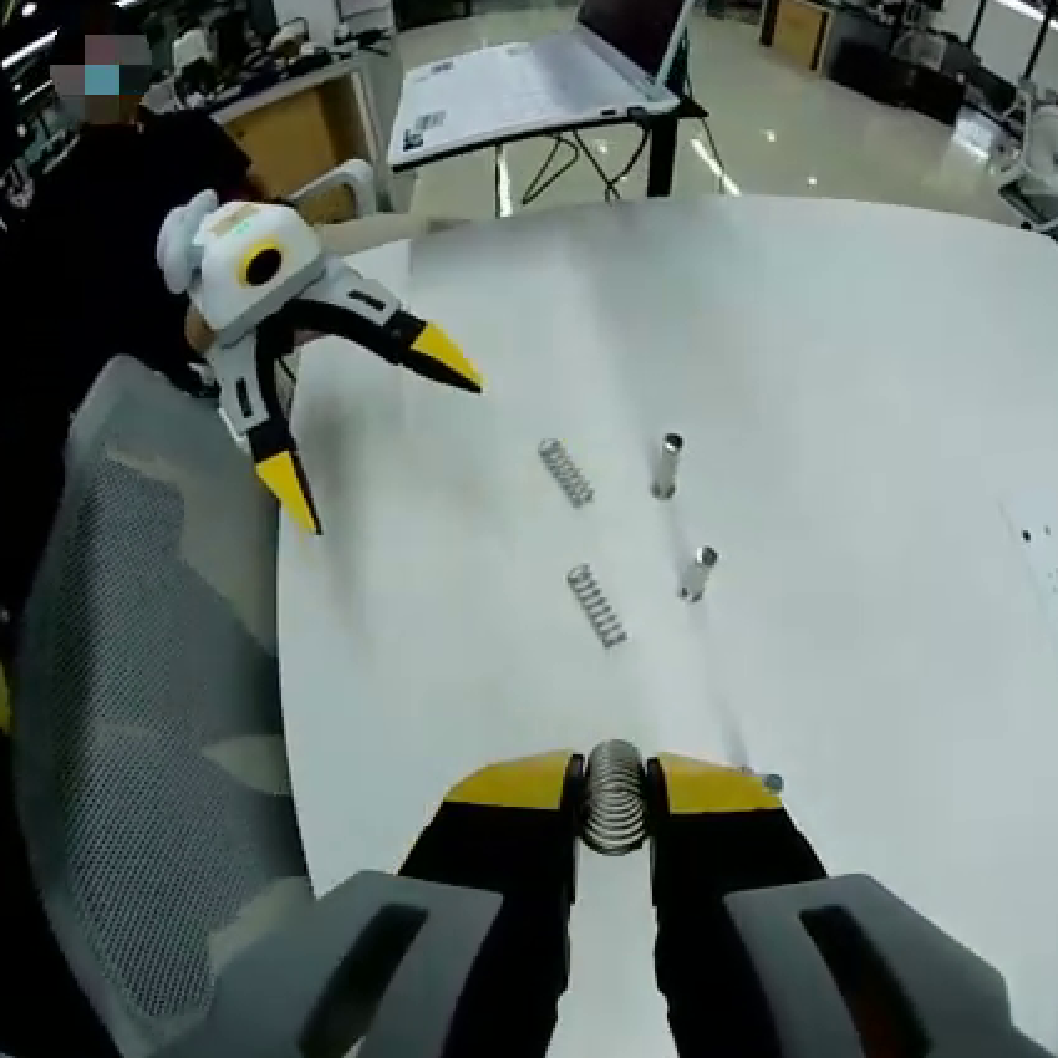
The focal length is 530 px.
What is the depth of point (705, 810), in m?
0.084
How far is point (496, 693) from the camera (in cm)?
29.7
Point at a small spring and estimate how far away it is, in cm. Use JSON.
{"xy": [596, 606], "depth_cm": 32.0}
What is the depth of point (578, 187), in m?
1.885
